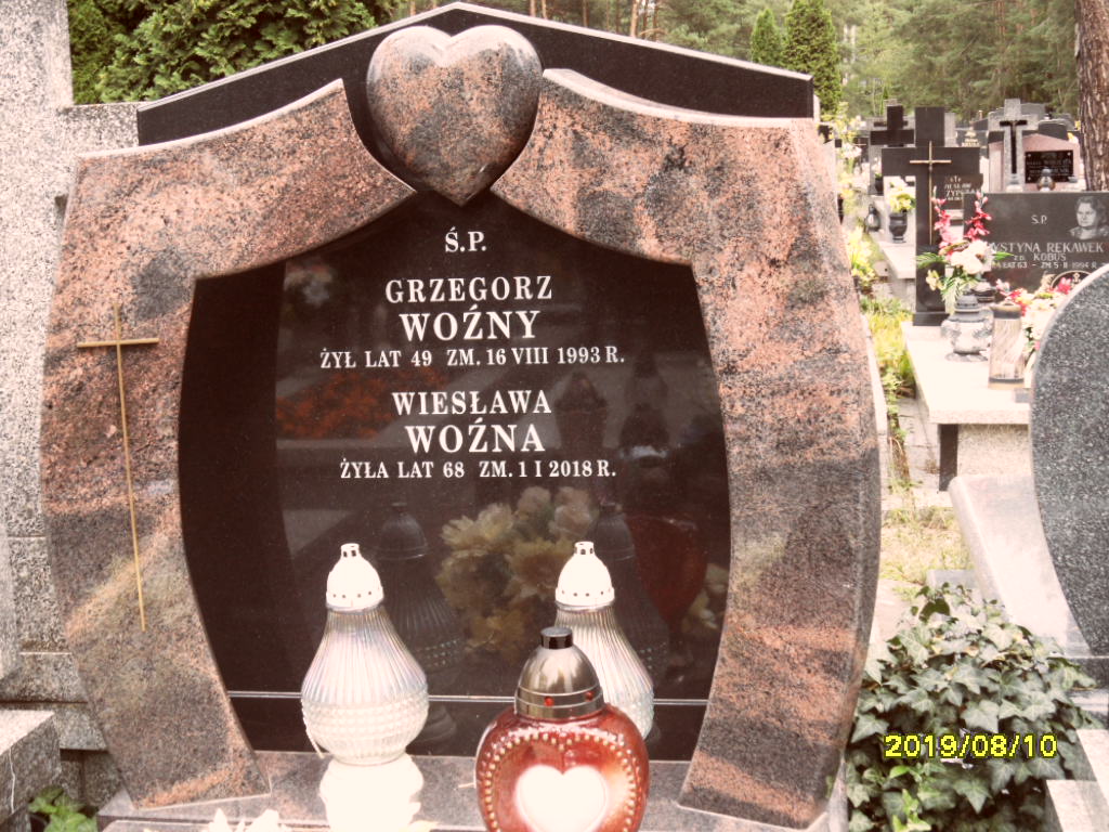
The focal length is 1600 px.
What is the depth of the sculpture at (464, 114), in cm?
204.6
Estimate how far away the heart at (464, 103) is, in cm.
204.6
